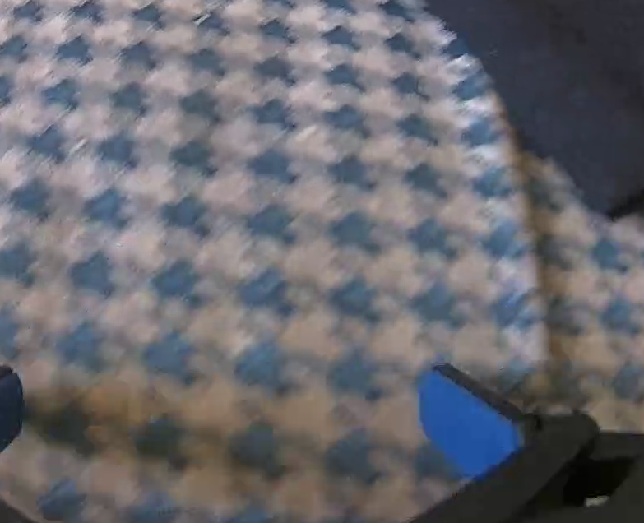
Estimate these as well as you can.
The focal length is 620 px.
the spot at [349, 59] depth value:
0.218 meters
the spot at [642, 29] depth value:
0.221 meters
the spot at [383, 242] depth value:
0.185 meters
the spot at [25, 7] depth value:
0.206 meters
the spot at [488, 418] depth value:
0.110 meters
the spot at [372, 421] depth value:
0.161 meters
